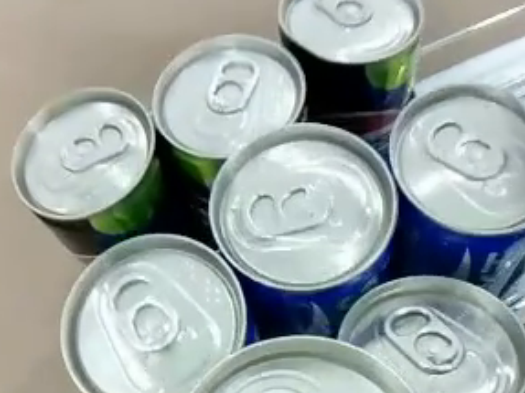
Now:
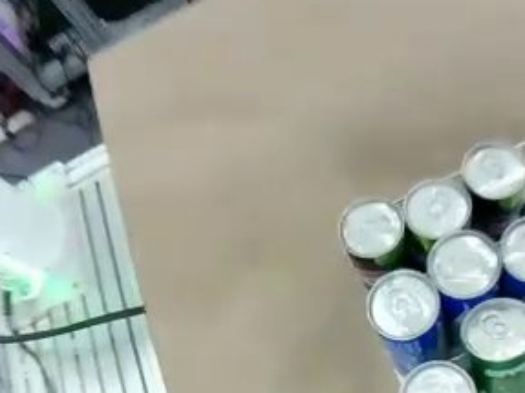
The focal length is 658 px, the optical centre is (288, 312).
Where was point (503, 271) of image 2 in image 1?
[404, 214]
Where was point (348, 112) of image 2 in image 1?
[92, 14]
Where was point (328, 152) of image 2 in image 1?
[58, 77]
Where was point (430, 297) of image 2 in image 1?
[221, 295]
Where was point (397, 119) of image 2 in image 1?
[170, 14]
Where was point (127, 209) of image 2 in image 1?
out of view
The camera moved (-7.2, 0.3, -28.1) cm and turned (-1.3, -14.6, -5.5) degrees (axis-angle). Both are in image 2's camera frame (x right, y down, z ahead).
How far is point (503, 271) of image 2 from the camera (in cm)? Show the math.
Match in image 1: (404, 214)
Lens distortion: too large to triangulate
Depth ~ 45.2 cm
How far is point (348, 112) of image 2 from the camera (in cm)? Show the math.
Match in image 1: (92, 14)
Lens distortion: too large to triangulate
Depth ~ 68.7 cm
